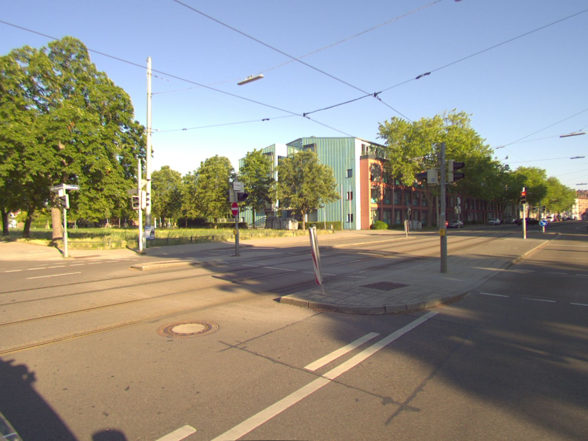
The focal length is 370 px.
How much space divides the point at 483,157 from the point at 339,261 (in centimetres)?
5169

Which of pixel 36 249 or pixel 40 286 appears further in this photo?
pixel 36 249

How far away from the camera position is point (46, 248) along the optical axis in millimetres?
20418

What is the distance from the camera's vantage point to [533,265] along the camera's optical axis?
12411 mm

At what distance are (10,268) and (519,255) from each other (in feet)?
63.1

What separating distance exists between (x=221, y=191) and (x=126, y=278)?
146 feet

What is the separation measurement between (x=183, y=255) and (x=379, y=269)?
10463 mm

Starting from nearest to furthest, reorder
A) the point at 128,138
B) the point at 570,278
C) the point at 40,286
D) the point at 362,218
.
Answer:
1. the point at 40,286
2. the point at 570,278
3. the point at 128,138
4. the point at 362,218

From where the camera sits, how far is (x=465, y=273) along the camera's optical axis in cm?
1030

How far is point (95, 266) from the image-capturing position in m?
13.2

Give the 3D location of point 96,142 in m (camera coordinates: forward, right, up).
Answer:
(20.20, -11.25, 4.34)

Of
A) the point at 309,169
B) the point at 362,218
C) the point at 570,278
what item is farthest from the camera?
the point at 362,218

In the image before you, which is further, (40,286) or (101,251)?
(101,251)

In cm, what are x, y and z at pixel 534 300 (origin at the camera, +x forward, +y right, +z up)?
(707, 442, -144)

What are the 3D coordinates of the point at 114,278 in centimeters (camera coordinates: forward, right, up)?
(971, -489, -153)

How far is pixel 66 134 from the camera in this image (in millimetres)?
19330

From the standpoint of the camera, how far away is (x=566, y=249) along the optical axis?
746 inches

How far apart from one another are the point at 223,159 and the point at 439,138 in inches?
1194

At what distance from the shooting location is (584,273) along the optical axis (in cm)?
1067

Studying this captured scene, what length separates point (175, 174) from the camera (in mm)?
63680

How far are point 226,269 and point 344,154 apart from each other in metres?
46.0

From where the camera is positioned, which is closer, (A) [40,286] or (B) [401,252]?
(A) [40,286]

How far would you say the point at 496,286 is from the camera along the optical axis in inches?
342
